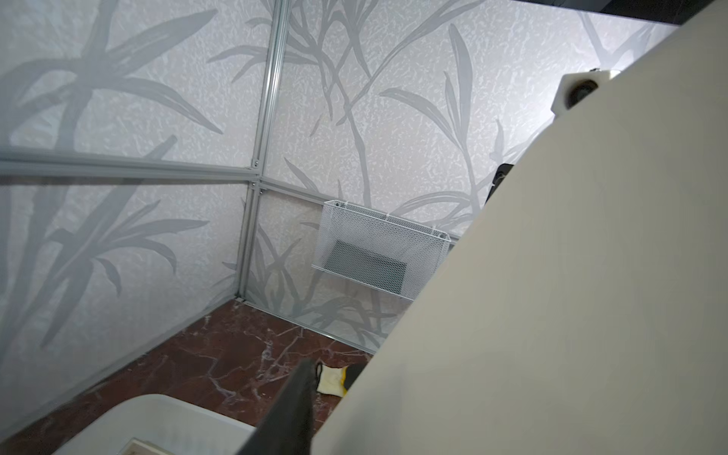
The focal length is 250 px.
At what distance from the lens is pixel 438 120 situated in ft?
2.338

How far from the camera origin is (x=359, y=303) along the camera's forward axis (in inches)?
32.87

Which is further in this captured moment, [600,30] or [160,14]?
[600,30]

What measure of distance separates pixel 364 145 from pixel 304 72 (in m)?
0.275

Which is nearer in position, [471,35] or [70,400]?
[70,400]

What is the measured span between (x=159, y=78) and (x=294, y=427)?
64.5 cm

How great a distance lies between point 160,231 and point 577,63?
1.062 metres

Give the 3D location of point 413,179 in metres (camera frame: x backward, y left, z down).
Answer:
(-0.749, -0.150, -0.127)

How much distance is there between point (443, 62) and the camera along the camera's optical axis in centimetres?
68.9

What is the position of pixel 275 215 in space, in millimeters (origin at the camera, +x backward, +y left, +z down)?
(-852, 291, -32)

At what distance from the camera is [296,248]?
85.3 centimetres

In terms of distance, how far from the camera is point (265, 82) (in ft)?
2.501

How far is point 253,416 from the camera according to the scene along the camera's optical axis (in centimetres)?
49.3

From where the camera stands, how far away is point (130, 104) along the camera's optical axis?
1.489 ft

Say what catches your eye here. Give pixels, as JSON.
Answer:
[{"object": "sheet", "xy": [552, 275]}]

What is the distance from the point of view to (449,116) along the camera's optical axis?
0.705m

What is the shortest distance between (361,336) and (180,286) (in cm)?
54.5

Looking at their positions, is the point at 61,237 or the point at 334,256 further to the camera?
the point at 334,256
